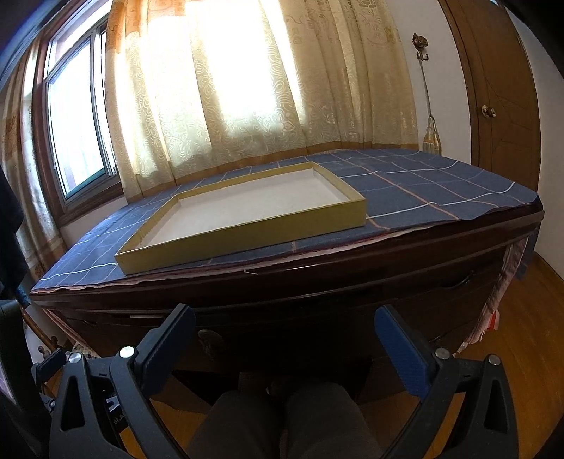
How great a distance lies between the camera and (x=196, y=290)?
207 millimetres

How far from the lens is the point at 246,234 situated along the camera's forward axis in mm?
215

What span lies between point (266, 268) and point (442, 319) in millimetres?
357

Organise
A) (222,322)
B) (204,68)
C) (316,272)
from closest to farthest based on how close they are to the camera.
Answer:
(316,272) < (222,322) < (204,68)

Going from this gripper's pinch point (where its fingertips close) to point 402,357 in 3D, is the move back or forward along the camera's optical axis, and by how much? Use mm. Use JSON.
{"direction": "back", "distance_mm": 57}

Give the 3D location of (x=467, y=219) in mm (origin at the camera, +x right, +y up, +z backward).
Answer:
(211, 28, -182)

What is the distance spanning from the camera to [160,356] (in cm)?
6.8

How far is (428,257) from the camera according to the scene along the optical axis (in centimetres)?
20.2

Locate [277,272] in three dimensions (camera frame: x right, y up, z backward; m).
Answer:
(-0.006, -0.026, -0.197)

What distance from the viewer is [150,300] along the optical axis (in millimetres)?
219

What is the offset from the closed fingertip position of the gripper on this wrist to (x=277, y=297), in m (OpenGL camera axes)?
(-0.008, -0.020, -0.093)

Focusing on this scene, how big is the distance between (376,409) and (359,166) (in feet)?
2.706

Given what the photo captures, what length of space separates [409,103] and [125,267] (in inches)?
35.59

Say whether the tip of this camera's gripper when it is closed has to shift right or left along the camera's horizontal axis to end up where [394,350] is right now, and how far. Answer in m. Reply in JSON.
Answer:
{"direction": "right", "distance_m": 0.049}

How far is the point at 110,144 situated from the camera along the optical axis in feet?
2.344

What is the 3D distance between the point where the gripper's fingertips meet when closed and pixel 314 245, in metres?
0.085

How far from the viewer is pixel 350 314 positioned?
23.5cm

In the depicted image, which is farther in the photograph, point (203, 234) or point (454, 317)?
point (454, 317)

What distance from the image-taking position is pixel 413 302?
27.3 cm

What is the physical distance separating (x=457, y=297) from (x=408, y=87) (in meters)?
0.698

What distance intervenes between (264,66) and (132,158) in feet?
1.951

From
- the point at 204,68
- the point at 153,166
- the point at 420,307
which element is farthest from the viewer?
the point at 153,166

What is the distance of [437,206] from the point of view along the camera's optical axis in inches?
8.96

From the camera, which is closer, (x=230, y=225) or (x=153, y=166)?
(x=230, y=225)

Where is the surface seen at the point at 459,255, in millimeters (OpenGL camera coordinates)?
(218, -15, -206)

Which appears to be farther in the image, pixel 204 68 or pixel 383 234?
pixel 204 68

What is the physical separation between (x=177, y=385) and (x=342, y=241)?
589 mm
